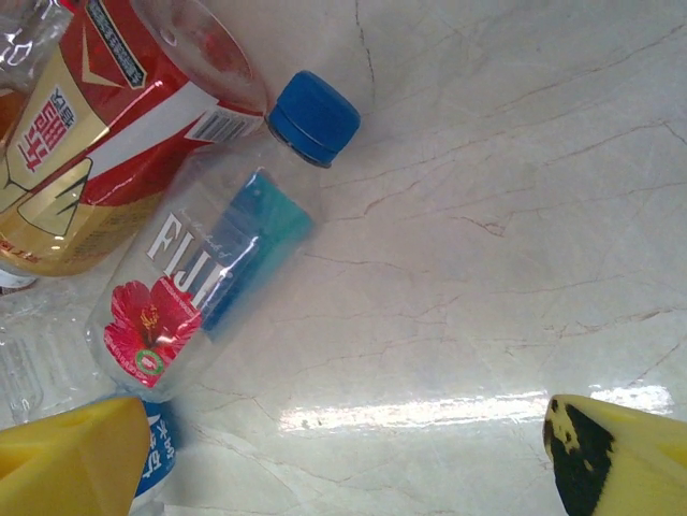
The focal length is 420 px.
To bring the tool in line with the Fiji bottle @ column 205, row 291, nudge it left.
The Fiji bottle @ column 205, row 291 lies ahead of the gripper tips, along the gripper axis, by 0.072 m.
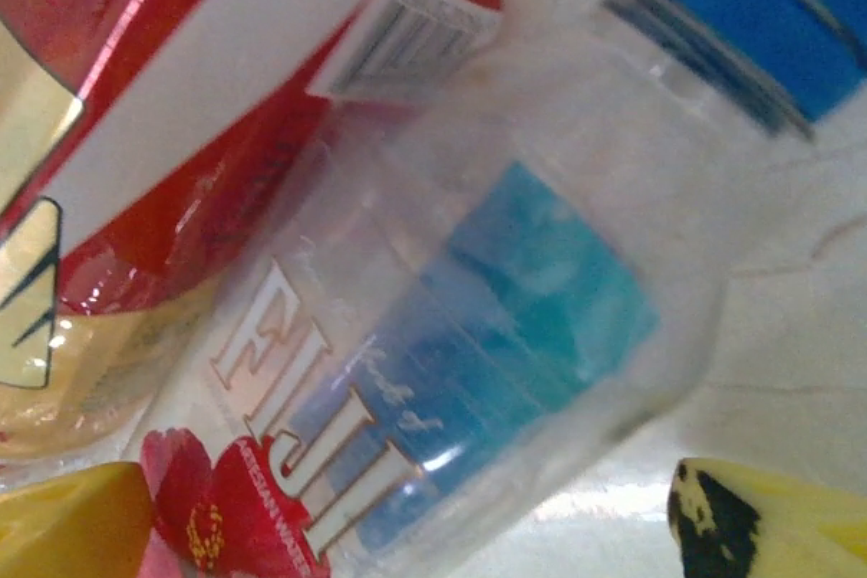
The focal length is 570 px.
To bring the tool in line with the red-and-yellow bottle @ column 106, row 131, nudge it left.
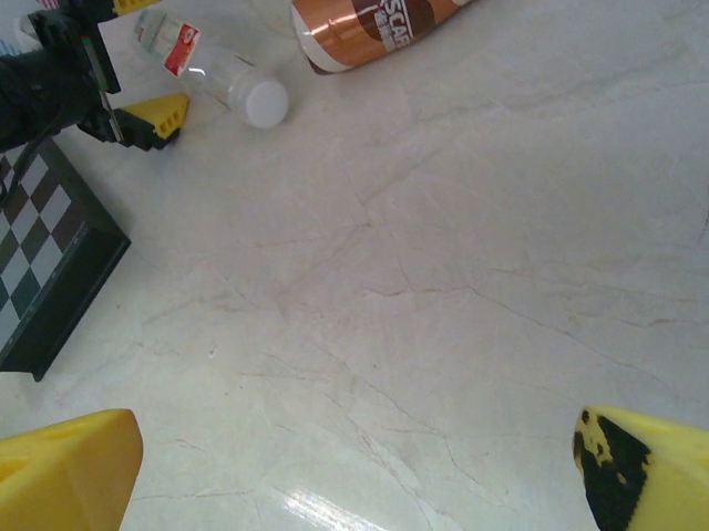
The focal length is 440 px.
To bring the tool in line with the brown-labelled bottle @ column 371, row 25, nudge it right.
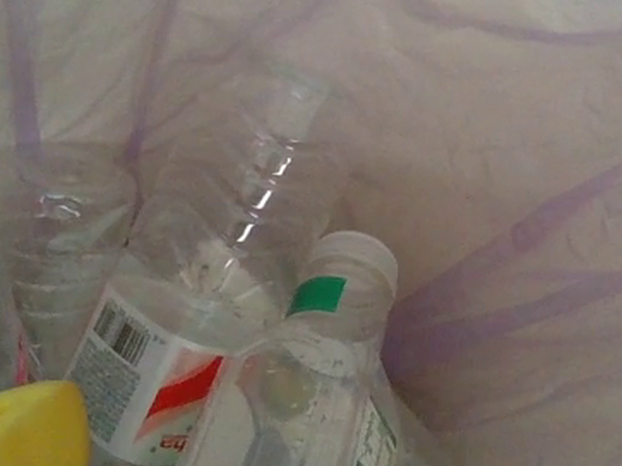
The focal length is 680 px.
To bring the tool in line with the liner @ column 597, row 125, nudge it right.
